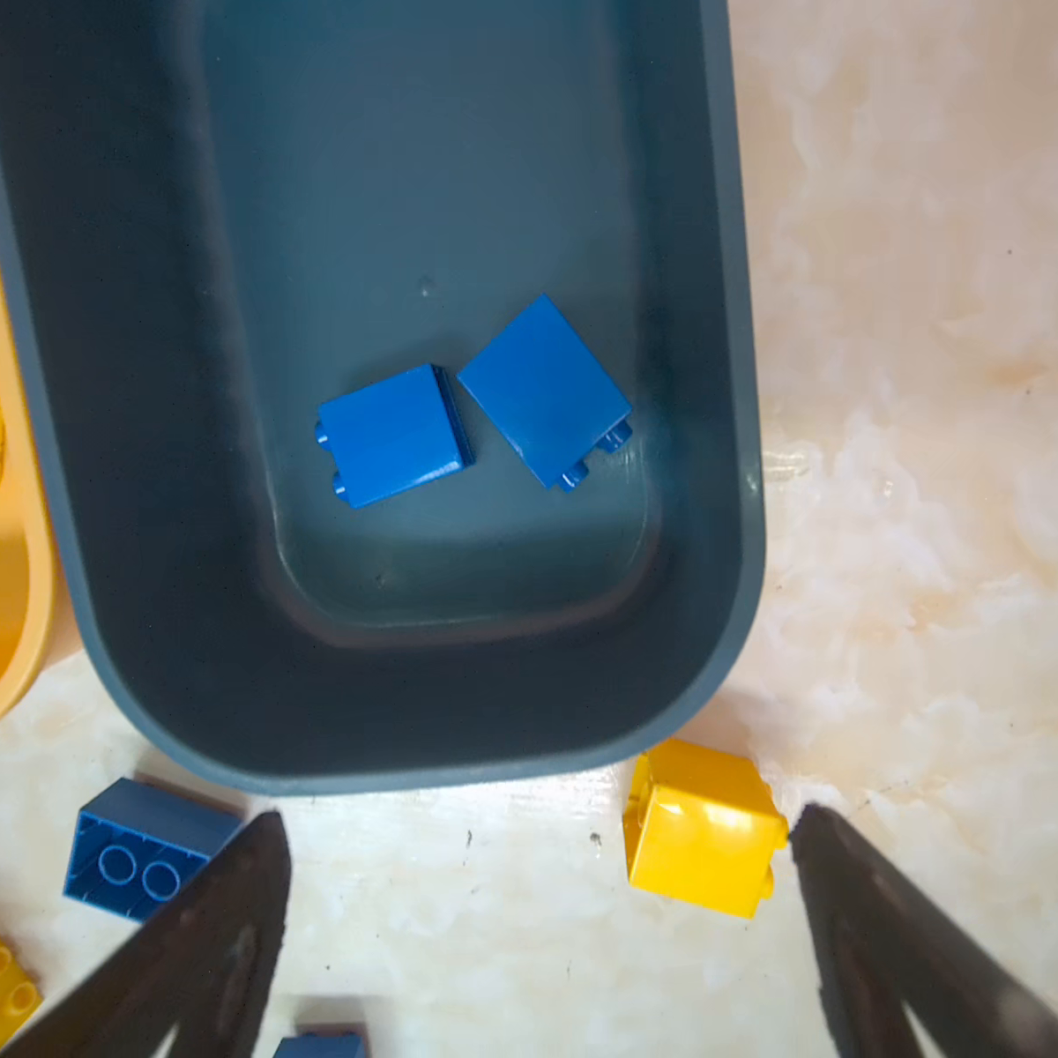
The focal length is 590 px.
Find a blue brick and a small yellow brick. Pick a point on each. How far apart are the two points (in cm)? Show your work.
Blue brick: pixel (542, 387), depth ≈ 16.0 cm
Small yellow brick: pixel (701, 821), depth ≈ 17.5 cm
Difference in the image plane ≈ 12.6 cm
Depth difference = 17.5 - 16.0 = 1.5 cm
Straight-line distance = √(difference in the image plane² + depth difference²) = √(12.6² + 1.5²) = 12.7 cm
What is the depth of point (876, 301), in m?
0.184
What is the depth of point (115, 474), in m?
0.151
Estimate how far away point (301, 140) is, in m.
0.188
